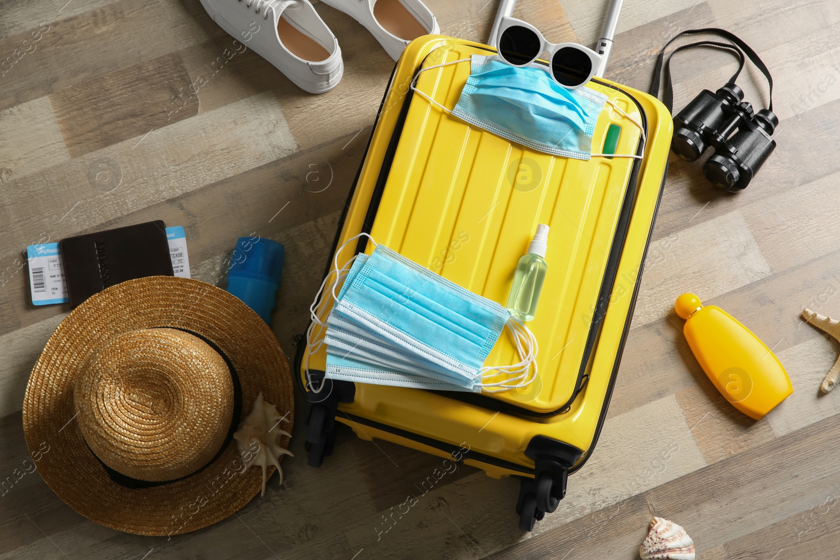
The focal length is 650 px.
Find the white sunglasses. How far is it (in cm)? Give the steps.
Location: (559, 54)
Edges: (499, 33), (594, 73)
Apparent size = sqrt((594 - 499)^2 + (73 - 33)^2) = 103 px
Physical size ≈ 12.6 cm
Depth = focal length * physical size / apparent size = 650 * 12.6 / 103 = 79.5 cm
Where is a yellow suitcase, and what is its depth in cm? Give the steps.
Location: (480, 250)
Edges: (490, 49), (520, 526)
Apparent size = sqrt((520 - 490)^2 + (526 - 49)^2) = 478 px
Physical size ≈ 58.1 cm
Depth = focal length * physical size / apparent size = 650 * 58.1 / 478 = 79.0 cm
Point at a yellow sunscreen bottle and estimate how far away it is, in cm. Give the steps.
Location: (734, 358)
Edges: (679, 297), (775, 407)
Apparent size = sqrt((775 - 679)^2 + (407 - 297)^2) = 146 px
Physical size ≈ 22.0 cm
Depth = focal length * physical size / apparent size = 650 * 22.0 / 146 = 97.9 cm
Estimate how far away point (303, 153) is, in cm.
104.1
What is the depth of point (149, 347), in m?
0.792
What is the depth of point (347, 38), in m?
1.072
